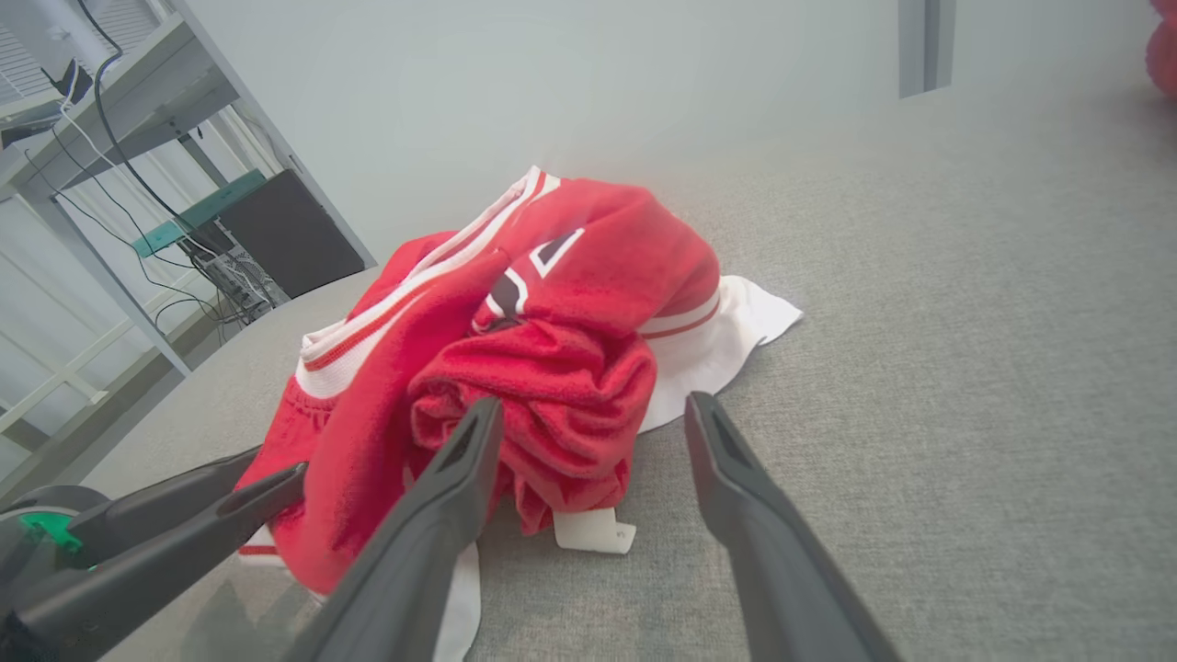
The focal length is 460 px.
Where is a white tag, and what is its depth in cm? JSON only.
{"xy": [593, 530], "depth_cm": 16.9}
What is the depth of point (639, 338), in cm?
14.0
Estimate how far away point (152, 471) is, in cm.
35.9
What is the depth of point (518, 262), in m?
0.128
